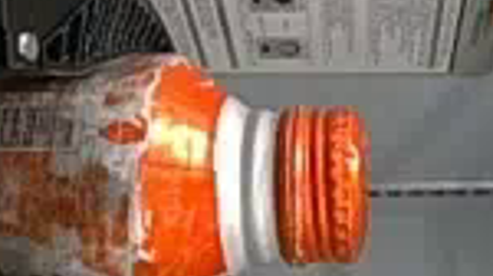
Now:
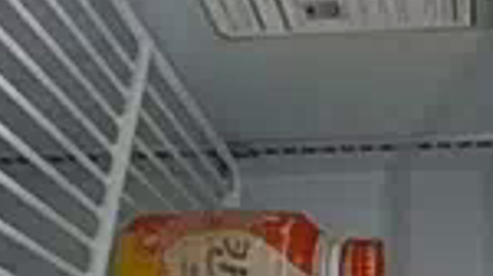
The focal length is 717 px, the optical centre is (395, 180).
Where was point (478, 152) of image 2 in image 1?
[427, 201]
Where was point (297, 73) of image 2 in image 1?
hidden
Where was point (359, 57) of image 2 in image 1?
[314, 100]
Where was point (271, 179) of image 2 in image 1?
hidden
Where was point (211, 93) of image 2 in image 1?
hidden
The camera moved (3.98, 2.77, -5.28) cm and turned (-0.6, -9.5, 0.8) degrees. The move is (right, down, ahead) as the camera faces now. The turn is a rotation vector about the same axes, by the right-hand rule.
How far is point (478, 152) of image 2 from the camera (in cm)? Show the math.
Same point in image 1: (427, 201)
Lens distortion: small
With the camera's turn undone = (427, 201) rotated by (0.6, 9.5, -0.8) degrees = (548, 193)
Disparity in x = 548 - 478 = 70 px
Pixels from centre = 548 - 395 = 153 px
Depth = (focal length × move right - pixels from centre × move ahead) / disparity = (717 × 3.98 - 153 × (-5.28)) / 70 = (2853.66 - (-807.84)) / 70 = 3661.5 / 70 = 52.3 cm
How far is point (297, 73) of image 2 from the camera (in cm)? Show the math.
Same point in image 1: hidden, so can't triangulate
Depth ≈ 43.4 cm
